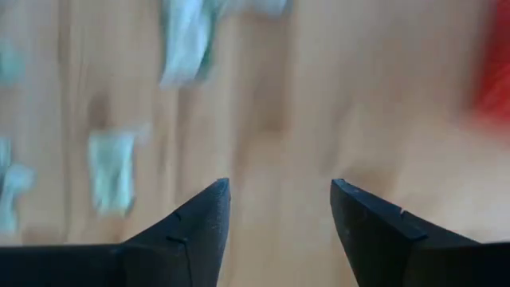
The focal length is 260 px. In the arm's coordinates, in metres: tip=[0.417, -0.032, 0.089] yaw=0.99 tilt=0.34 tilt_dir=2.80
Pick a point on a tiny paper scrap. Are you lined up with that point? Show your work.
Tiny paper scrap: at (110, 144)
Spot straight below the gripper: (282, 165)
Offset right in the picture ≈ -0.141 m
Offset up in the picture ≈ 0.015 m
Picture right, in the arm's axes = (cos(yaw), sin(yaw)) = (cos(0.99), sin(0.99)) = (0.549, 0.836)
Picture up, in the arm's axes = (-sin(yaw), cos(yaw)) = (-0.836, 0.549)
Move = offset right · picture right + offset up · picture up = -0.141 · (0.549, 0.836) + 0.015 · (-0.836, 0.549) = (-0.090, -0.110) m
New position = tip + move = (0.417, -0.032) + (-0.090, -0.110) = (0.327, -0.142) m
Distance to move = √((-0.090)² + (-0.110)²) = 0.142 m
Lined up (within 0.02 m)? 0.142 ≥ 0.02, so no
